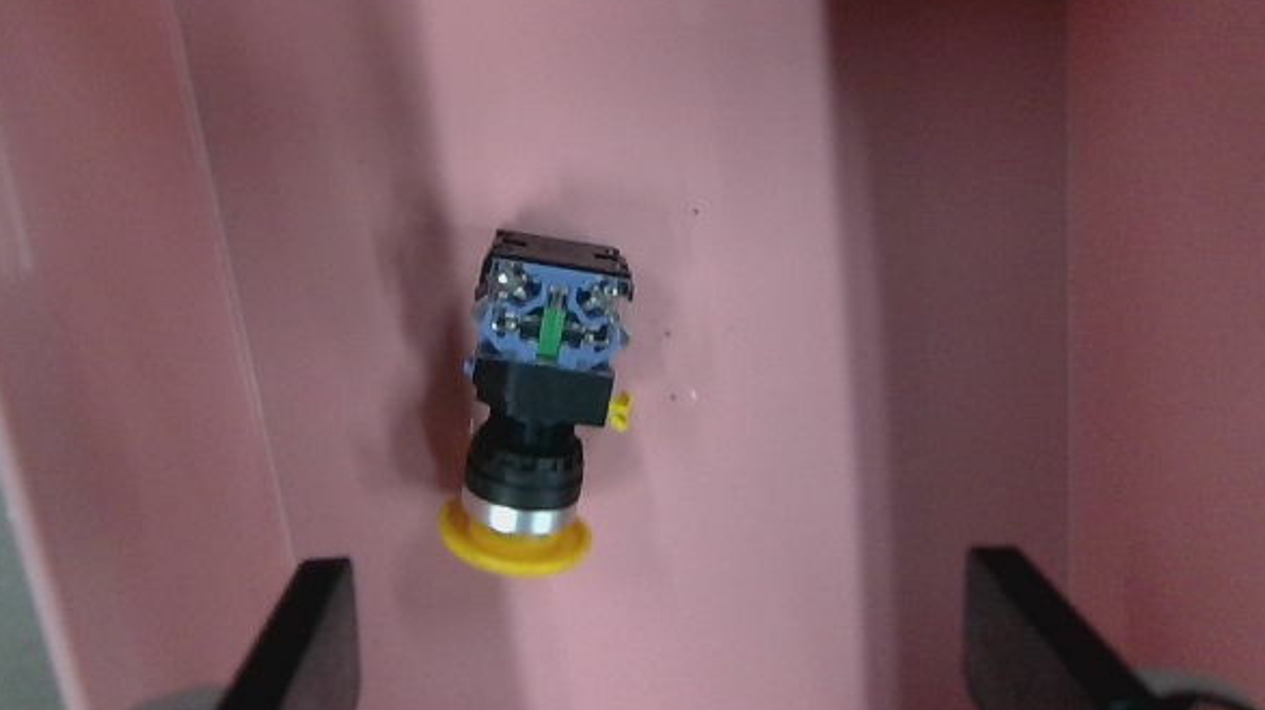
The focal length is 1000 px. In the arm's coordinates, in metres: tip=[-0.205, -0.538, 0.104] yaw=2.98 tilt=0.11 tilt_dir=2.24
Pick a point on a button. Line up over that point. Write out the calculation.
Button: pixel (542, 406)
Going straight down, the gripper lands at: (606, 405)
Gap right in the picture ≈ -0.015 m
Gap up in the picture ≈ 0.001 m
Picture right, in the arm's axes = (cos(yaw), sin(yaw)) = (cos(2.98), sin(2.98)) = (-0.987, 0.161)
Picture up, in the arm's axes = (-sin(yaw), cos(yaw)) = (-0.161, -0.987)
Move = gap right × picture right + gap up × picture up = -0.015 × (-0.987, 0.161) + 0.001 × (-0.161, -0.987) = (0.015, -0.003) m
Target = tip + move = (-0.205, -0.538) + (0.015, -0.003) = (-0.190, -0.541) m
Length of the move = √(0.015² + (-0.003)²) = 0.015 m
Lined up before the move (within 0.02 m)? 0.015 < 0.02, so yes
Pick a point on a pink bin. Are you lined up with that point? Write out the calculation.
Pink bin: pixel (100, 236)
Going straight down, the gripper lands at: (606, 405)
Gap right in the picture ≈ -0.100 m
Gap up in the picture ≈ 0.050 m
Picture right, in the arm's axes = (cos(yaw), sin(yaw)) = (cos(2.98), sin(2.98)) = (-0.987, 0.161)
Picture up, in the arm's axes = (-sin(yaw), cos(yaw)) = (-0.161, -0.987)
Move = gap right × picture right + gap up × picture up = -0.100 × (-0.987, 0.161) + 0.050 × (-0.161, -0.987) = (0.091, -0.065) m
Target = tip + move = (-0.205, -0.538) + (0.091, -0.065) = (-0.114, -0.603) m
Length of the move = √(0.091² + (-0.065)²) = 0.112 m
Lined up (within 0.02 m)? 0.112 ≥ 0.02, so no
